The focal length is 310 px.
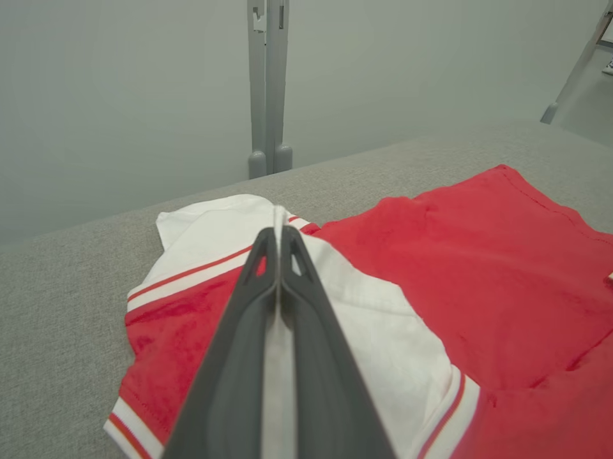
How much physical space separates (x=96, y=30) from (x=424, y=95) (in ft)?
2.314

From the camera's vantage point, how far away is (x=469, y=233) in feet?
0.964

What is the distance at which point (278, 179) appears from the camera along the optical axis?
385 millimetres

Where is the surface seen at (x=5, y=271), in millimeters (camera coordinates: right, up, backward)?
(-255, -37, -231)

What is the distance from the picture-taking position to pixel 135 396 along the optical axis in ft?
0.531

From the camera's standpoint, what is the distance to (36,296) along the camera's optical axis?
21.3 cm

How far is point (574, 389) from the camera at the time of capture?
192 millimetres

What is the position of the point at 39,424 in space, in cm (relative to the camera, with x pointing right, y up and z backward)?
(-14.7, -11.0, -15.3)

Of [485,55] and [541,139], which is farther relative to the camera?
[485,55]

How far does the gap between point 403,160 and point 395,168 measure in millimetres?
31

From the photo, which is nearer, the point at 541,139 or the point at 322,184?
the point at 322,184

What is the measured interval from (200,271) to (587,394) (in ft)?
0.811

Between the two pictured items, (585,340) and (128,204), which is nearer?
(585,340)

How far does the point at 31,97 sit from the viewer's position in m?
0.383

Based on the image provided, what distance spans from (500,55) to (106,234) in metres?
0.981

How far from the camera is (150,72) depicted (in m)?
0.450

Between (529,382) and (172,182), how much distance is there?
1.911ft

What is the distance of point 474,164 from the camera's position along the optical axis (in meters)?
0.426

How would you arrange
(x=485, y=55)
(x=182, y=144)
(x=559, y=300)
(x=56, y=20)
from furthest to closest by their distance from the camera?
(x=485, y=55), (x=182, y=144), (x=56, y=20), (x=559, y=300)

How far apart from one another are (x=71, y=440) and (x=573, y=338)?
319 millimetres

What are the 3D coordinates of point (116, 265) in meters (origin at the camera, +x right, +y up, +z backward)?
(-0.158, -0.031, -0.243)

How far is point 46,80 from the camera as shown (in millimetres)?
381

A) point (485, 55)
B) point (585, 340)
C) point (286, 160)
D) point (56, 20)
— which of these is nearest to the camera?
point (585, 340)
